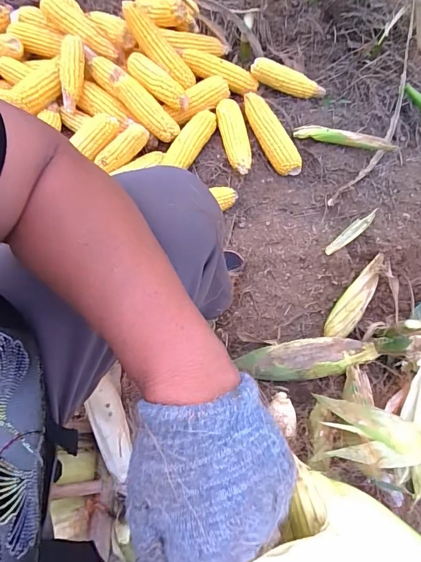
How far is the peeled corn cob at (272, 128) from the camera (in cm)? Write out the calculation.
Opposite edges: (247, 93), (295, 176)
Real span ≈ 21.8 cm
Span in pixels = √((295 − 247)² + (176 − 93)²) = 96 px
Focal length ≈ 380 px
Distance = focal length × real span ÷ span in pixels = 380 × 21.8 ÷ 96 = 86.3 cm
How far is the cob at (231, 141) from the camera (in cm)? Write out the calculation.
Opposite edges: (224, 99), (245, 174)
Real span ≈ 17.7 cm
Span in pixels = √((245 − 224)² + (174 − 99)²) = 78 px
Distance = focal length × real span ÷ span in pixels = 380 × 17.7 ÷ 78 = 86.2 cm
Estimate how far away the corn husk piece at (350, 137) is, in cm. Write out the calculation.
Opposite edges: (294, 130), (396, 146)
Real span ≈ 23.3 cm
Span in pixels = √((396 − 294)² + (146 − 130)²) = 103 px
Distance = focal length × real span ÷ span in pixels = 380 × 23.3 ÷ 103 = 86.0 cm
